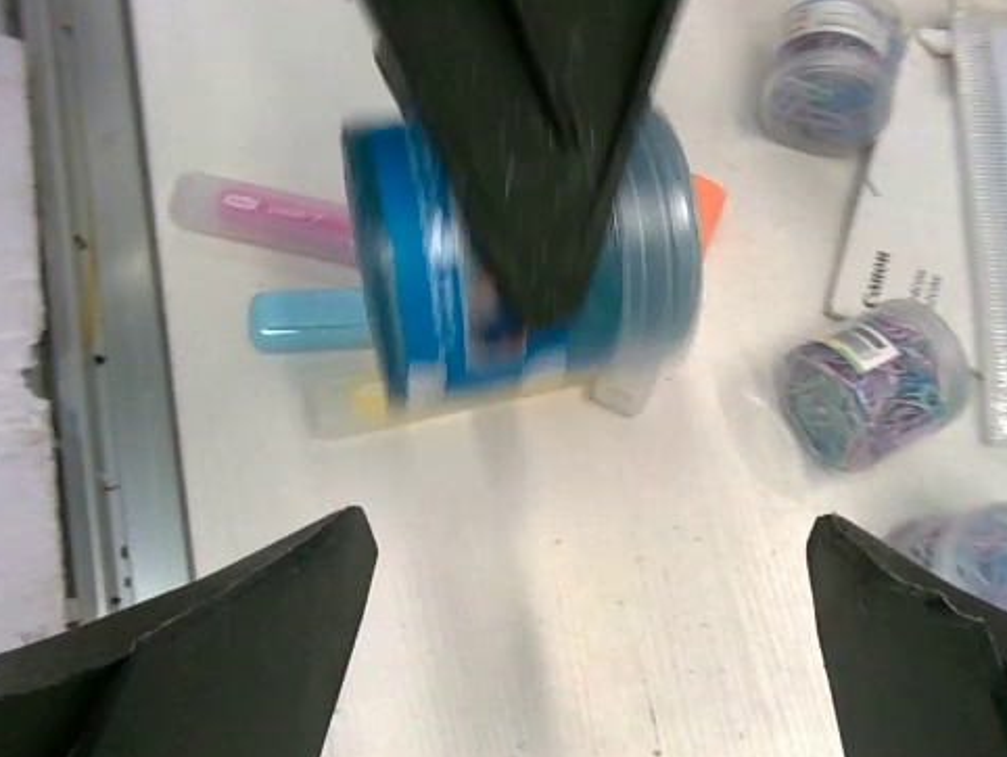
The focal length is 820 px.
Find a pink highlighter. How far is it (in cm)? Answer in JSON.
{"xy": [249, 212], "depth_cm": 32.5}
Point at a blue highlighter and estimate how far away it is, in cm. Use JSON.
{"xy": [297, 318], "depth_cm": 31.5}
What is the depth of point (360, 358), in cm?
33.0
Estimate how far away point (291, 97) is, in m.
0.357
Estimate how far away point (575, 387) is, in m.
0.348
